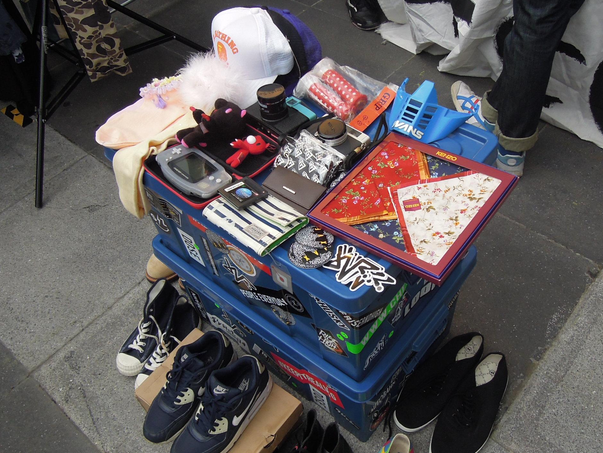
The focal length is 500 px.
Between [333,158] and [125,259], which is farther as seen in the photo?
[125,259]

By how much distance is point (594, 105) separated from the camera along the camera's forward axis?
8.10 feet

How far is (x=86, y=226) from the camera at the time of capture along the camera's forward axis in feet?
8.30

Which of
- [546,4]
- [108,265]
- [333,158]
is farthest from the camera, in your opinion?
[108,265]

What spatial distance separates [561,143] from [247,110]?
1.88 metres

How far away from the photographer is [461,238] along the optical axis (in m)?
1.14

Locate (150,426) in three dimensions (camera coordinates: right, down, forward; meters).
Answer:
(-0.51, 0.68, 1.73)

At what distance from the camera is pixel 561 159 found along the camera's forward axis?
2.53 m

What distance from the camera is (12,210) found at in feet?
8.70

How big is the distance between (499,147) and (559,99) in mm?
493

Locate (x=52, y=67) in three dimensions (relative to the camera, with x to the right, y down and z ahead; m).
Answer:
(-1.67, -1.07, 3.35)

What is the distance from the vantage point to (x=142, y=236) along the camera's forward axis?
2458 mm

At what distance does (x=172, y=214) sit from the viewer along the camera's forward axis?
62.9 inches

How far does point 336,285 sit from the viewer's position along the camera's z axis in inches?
45.0

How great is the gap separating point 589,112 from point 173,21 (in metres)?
2.78

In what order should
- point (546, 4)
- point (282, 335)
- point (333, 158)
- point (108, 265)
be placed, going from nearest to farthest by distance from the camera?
1. point (333, 158)
2. point (282, 335)
3. point (546, 4)
4. point (108, 265)

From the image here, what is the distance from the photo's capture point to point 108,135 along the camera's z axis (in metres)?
1.56

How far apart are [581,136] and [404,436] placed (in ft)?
6.09

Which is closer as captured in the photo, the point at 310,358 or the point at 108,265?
the point at 310,358

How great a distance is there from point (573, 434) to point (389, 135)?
1.23 meters

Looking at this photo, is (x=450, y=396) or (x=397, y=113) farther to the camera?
(x=450, y=396)

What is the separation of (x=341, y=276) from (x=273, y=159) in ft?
1.43

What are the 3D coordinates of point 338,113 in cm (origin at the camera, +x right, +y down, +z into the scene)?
(11, -34, 150)
